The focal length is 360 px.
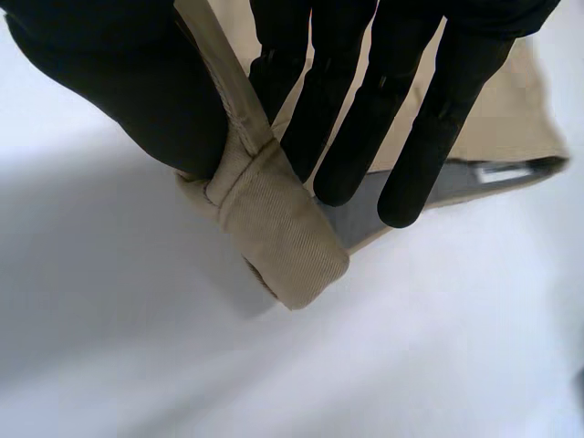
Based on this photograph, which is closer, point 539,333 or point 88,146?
point 88,146

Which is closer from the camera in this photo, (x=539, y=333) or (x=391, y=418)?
(x=391, y=418)

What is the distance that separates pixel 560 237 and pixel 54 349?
1.375ft

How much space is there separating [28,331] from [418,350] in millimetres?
204

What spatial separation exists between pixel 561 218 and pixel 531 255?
0.088m

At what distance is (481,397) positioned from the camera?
0.238 meters

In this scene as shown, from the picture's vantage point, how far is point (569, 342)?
0.307 metres

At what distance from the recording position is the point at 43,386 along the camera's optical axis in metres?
0.134

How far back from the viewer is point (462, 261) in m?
0.265

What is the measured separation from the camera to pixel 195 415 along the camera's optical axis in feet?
0.503

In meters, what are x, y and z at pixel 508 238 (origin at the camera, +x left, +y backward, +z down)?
(-0.187, -0.303, 0.019)

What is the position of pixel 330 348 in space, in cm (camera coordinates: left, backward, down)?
(-2.3, -19.3, 7.1)

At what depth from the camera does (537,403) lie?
26.5cm

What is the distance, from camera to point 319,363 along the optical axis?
18.8cm

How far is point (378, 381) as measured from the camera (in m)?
0.202

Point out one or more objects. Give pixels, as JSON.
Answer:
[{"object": "thicker waistband", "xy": [275, 229]}]

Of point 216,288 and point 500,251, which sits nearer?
point 216,288

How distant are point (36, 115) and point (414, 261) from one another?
0.225 m
